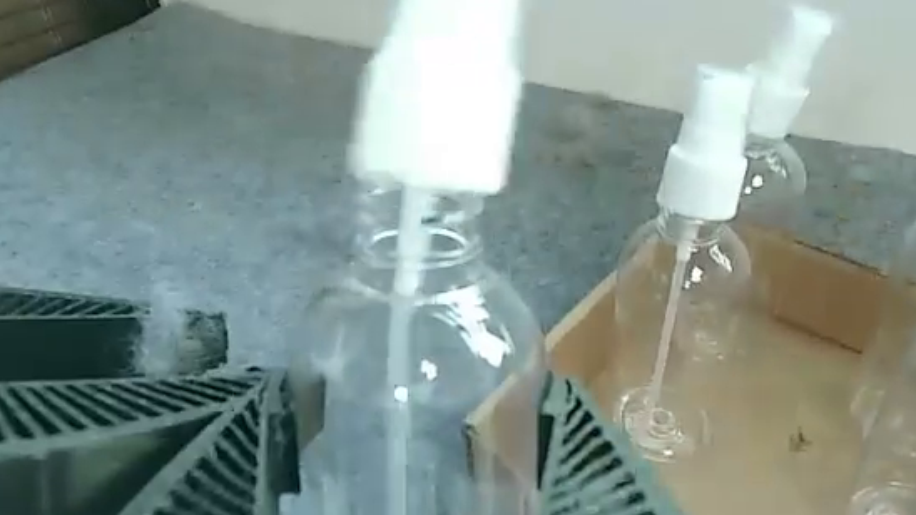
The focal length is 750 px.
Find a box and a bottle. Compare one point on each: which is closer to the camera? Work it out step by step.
Box: pixel (764, 497), depth ≈ 26.6 cm
Bottle: pixel (682, 276), depth ≈ 23.0 cm
Comparison: 23.0 < 26.6
Answer: bottle
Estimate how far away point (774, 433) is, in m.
0.28
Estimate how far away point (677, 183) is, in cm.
21.6
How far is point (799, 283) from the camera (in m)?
0.30
